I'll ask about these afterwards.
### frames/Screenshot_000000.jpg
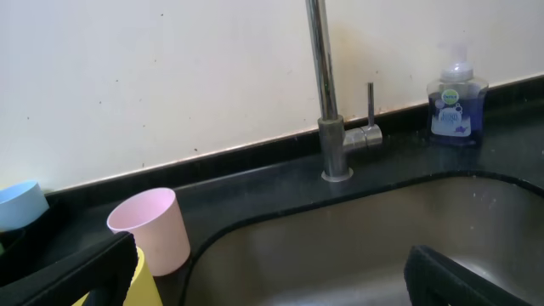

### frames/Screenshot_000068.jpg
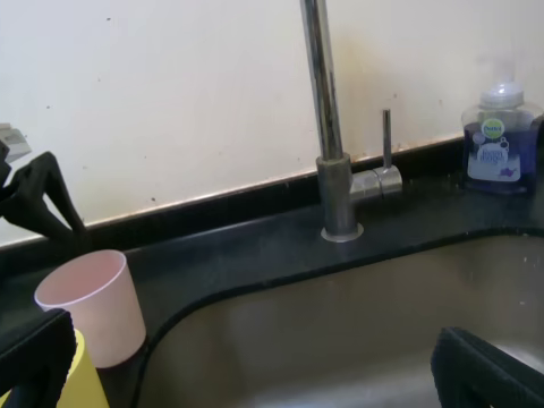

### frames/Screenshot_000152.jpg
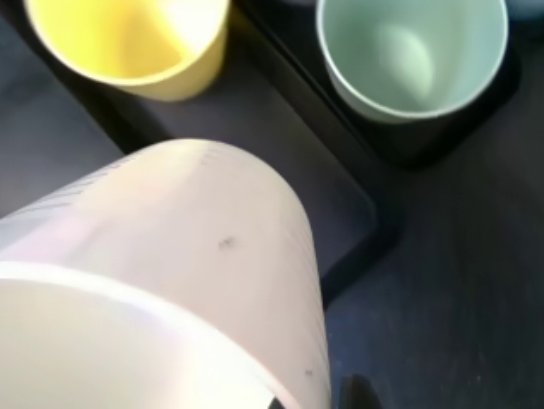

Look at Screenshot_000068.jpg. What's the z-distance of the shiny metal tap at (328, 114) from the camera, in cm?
35.7 centimetres
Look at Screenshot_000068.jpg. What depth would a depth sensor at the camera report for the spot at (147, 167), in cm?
45.4 centimetres
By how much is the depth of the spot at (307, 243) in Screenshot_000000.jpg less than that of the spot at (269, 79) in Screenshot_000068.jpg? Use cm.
7.2 centimetres
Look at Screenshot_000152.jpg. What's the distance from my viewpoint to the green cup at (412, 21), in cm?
27.8 centimetres
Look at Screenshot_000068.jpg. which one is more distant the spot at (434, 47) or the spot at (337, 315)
the spot at (434, 47)
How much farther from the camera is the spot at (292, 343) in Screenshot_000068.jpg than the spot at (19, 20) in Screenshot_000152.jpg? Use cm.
5.8 centimetres
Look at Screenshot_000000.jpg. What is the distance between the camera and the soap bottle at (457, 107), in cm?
39.5 centimetres
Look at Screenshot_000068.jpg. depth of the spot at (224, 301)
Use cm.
35.2 centimetres
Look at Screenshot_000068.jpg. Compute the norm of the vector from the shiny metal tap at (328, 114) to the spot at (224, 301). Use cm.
20.6 centimetres
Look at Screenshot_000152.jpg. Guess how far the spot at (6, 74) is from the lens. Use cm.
30.9 centimetres
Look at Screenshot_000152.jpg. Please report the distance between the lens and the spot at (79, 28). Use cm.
24.0 centimetres
